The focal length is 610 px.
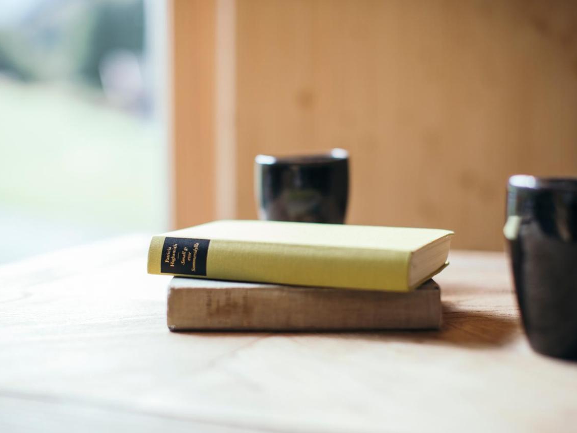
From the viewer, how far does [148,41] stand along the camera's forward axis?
1.87m

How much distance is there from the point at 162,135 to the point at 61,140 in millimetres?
455

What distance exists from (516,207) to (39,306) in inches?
18.7

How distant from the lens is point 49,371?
1.48 feet

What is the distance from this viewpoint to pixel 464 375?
0.44 m

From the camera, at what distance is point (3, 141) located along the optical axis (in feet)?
6.43

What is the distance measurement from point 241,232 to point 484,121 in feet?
3.99

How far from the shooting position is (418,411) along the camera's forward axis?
1.25ft

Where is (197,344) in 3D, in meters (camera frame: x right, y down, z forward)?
(-0.08, 0.11, 0.51)

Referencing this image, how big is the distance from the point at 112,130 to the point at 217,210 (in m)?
0.48

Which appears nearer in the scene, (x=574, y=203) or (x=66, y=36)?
(x=574, y=203)

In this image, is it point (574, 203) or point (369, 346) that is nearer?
point (574, 203)

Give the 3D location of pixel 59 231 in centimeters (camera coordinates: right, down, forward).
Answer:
(-81, 5, 213)

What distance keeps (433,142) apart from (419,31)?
302mm

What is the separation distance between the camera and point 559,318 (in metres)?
0.44

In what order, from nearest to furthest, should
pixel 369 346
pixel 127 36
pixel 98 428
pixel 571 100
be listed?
pixel 98 428, pixel 369 346, pixel 571 100, pixel 127 36

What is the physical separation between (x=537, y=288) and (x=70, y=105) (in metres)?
1.85

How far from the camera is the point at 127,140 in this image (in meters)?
2.03

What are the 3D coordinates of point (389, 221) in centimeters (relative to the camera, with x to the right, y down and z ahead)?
(29, 1, 172)

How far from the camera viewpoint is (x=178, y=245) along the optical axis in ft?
1.86

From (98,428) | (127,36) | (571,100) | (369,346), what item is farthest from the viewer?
(127,36)

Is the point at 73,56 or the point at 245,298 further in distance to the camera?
the point at 73,56

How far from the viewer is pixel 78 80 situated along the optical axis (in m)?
1.98
